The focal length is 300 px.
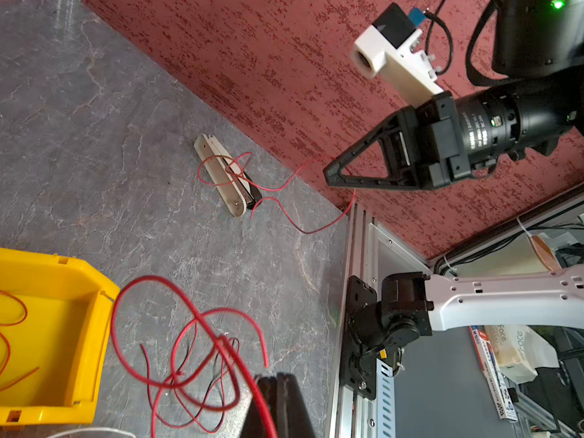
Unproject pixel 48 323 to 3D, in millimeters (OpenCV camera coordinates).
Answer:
(-248, 99, 297)

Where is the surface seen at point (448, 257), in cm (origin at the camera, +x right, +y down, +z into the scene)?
(40.6, 9.3, 81.4)

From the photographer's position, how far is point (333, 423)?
441mm

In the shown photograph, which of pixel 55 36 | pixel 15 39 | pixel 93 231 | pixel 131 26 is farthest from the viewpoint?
pixel 131 26

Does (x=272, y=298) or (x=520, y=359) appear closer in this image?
(x=272, y=298)

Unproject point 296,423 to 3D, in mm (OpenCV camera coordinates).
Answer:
(1, 45, 72)

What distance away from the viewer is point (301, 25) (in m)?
0.550

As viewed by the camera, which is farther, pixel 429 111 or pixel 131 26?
pixel 131 26

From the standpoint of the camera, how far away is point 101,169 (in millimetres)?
414

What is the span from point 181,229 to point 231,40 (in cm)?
37.3

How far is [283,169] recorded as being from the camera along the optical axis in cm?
67.0

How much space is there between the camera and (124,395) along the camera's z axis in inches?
12.17

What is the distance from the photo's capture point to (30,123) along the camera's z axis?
0.384m

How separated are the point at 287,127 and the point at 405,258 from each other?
1.404ft

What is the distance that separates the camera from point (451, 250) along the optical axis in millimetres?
814

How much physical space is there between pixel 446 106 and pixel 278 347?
0.360 metres

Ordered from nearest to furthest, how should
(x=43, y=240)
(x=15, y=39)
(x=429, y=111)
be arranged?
1. (x=429, y=111)
2. (x=43, y=240)
3. (x=15, y=39)

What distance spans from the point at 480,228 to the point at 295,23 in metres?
0.607

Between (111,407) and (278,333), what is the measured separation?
9.04 inches

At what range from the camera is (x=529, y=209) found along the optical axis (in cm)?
69.7

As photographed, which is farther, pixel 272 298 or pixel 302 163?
pixel 302 163

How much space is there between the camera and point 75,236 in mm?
353

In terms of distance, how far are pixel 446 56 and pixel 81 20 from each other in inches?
25.50
